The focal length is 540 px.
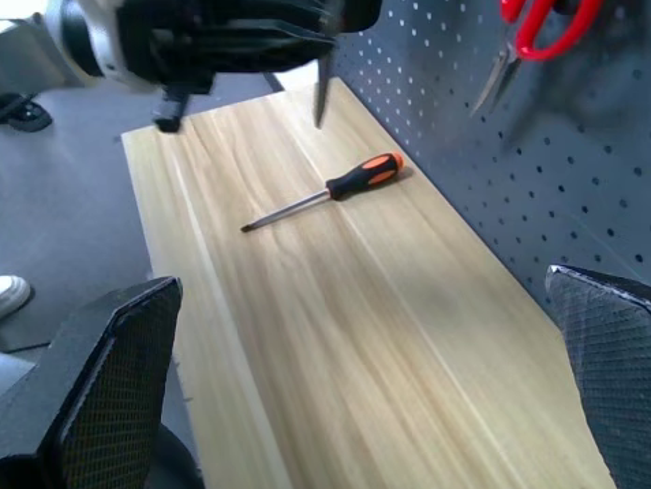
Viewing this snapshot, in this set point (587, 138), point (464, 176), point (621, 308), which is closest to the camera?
point (621, 308)

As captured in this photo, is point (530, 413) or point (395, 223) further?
point (395, 223)

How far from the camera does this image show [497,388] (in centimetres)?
37.7

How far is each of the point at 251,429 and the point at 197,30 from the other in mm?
254

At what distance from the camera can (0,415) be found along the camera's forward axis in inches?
2.42

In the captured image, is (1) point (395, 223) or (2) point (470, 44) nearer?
(2) point (470, 44)

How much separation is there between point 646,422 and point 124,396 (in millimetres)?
73

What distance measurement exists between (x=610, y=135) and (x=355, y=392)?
23.4 centimetres

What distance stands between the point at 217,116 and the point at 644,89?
477mm

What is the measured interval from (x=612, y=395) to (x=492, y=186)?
40.3 centimetres

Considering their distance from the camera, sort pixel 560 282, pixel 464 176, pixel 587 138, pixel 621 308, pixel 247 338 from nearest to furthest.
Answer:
pixel 621 308, pixel 560 282, pixel 587 138, pixel 247 338, pixel 464 176

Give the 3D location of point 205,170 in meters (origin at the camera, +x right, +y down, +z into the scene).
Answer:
(-0.130, -0.080, 0.582)

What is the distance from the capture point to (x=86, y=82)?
309mm

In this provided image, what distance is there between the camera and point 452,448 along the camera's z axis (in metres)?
0.349

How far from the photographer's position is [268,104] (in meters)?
0.663

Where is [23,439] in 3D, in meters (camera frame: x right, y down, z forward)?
(-0.033, 0.021, 0.057)

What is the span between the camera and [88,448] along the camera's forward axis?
63mm

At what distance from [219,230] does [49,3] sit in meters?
0.262

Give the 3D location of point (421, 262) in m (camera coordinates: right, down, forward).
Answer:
(0.082, 0.016, 0.467)

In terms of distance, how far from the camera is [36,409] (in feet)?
0.201

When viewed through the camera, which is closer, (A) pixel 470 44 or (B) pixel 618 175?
(B) pixel 618 175

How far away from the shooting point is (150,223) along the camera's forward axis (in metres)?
0.530

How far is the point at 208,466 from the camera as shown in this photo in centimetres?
35.2
